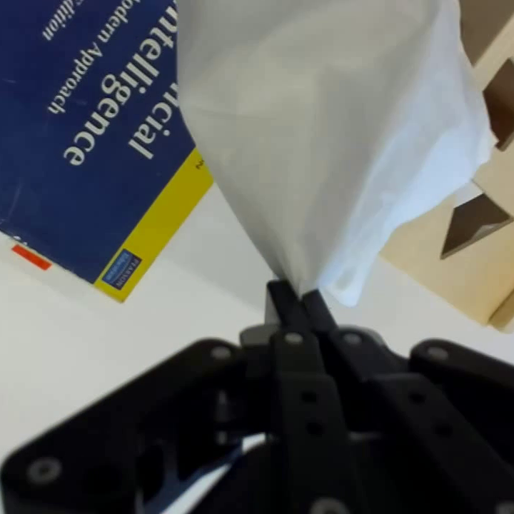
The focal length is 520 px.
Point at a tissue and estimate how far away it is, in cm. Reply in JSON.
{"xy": [333, 128], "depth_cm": 15.5}
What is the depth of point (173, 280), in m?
0.40
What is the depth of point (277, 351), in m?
0.12
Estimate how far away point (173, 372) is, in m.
0.11
